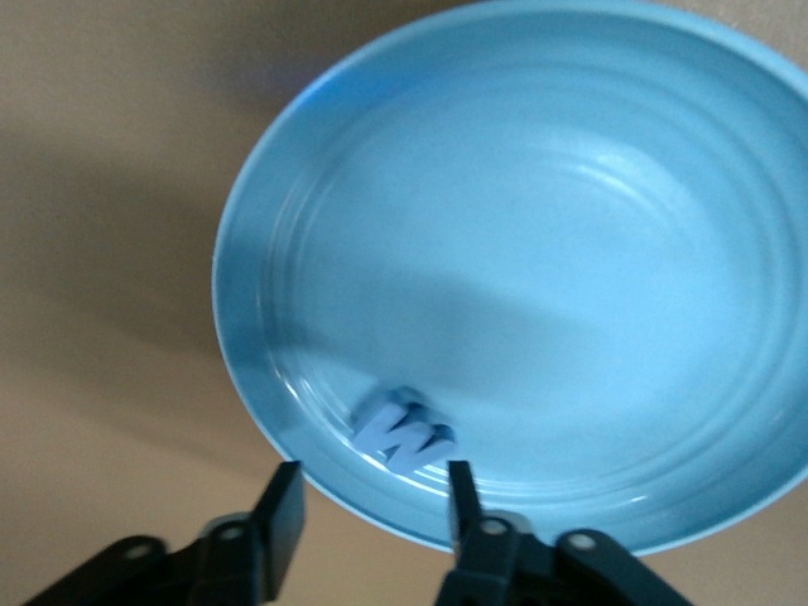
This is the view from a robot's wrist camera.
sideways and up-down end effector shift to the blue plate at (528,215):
Right: 1.9 in, up: 3.5 in.
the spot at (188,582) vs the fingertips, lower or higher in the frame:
Lower.
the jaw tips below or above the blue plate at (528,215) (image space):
Below.
